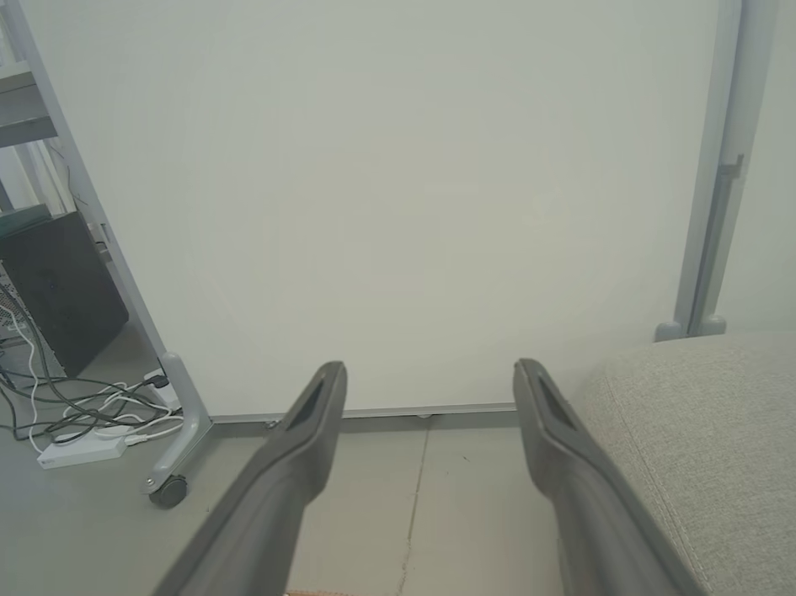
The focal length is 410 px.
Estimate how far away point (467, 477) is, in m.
0.772
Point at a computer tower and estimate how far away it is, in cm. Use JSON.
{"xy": [44, 262], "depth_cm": 129.3}
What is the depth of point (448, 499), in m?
0.734
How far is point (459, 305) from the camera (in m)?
0.739
